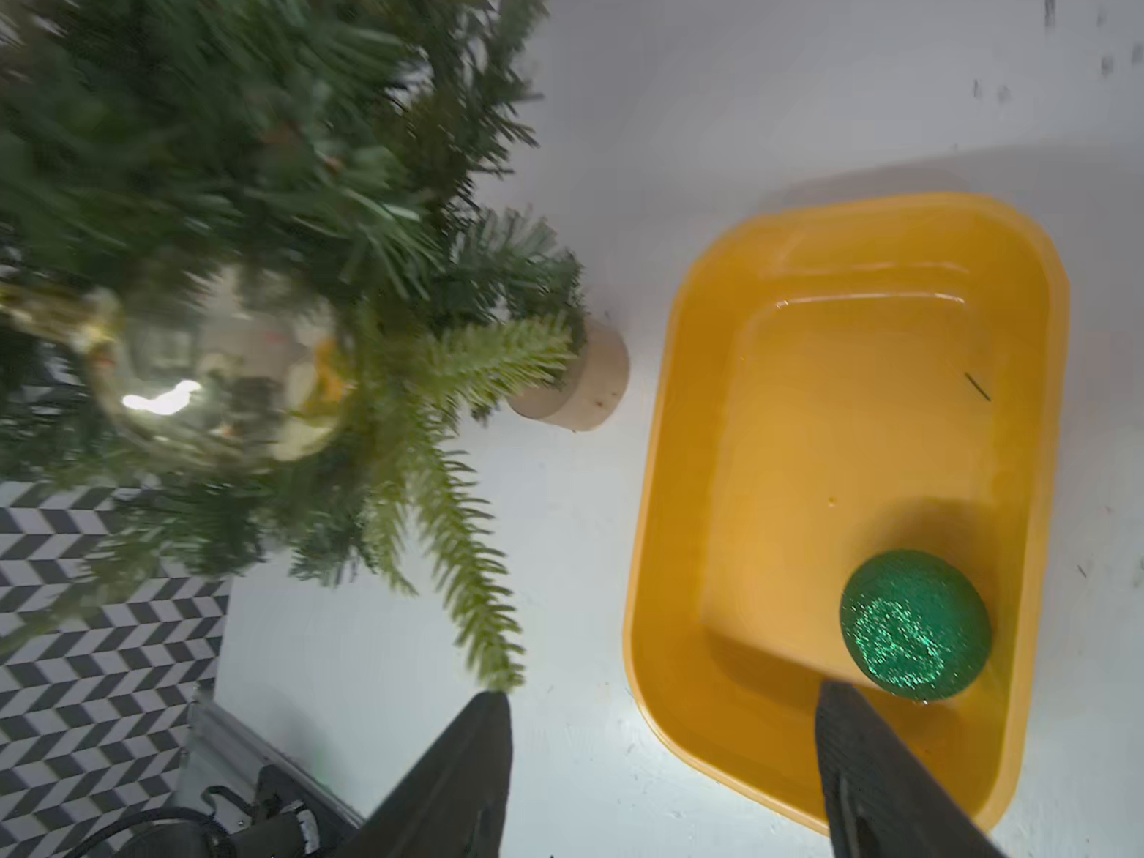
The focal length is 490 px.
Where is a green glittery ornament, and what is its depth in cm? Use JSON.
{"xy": [913, 615], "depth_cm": 19.7}
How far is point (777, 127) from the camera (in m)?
0.317
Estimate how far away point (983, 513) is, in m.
0.224
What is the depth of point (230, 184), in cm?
11.4
